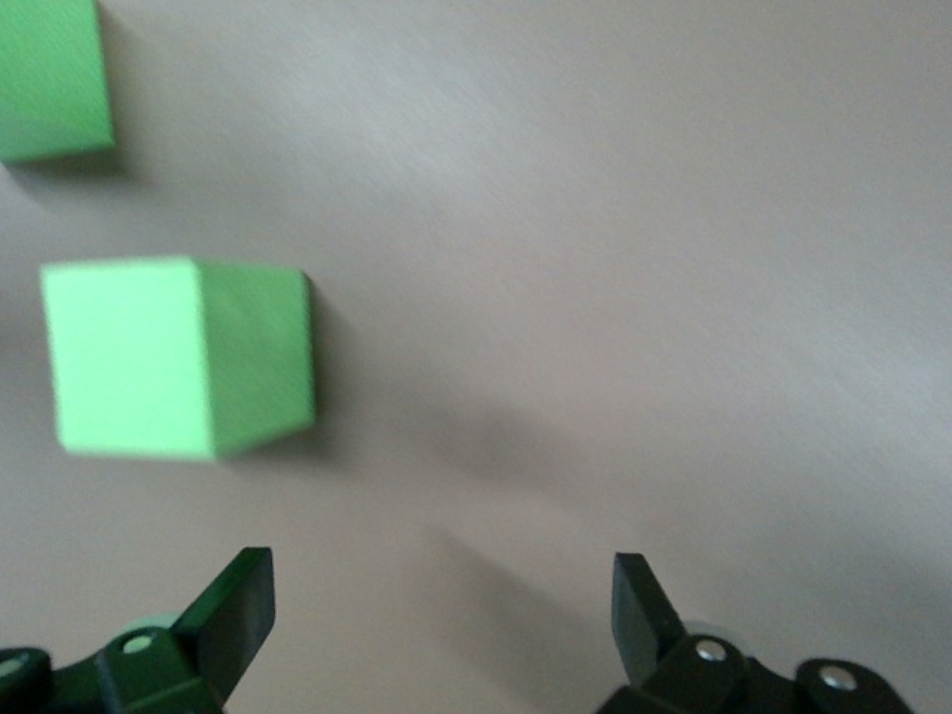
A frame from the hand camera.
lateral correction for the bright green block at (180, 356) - Left.
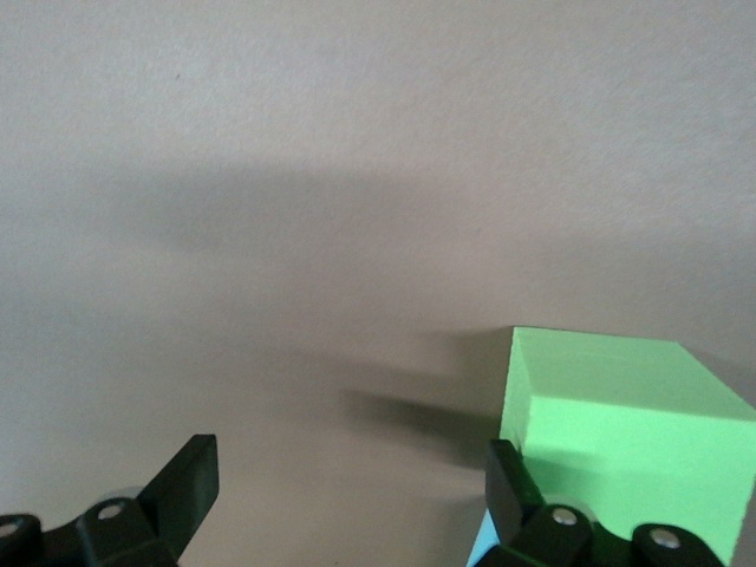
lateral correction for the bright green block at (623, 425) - Right.
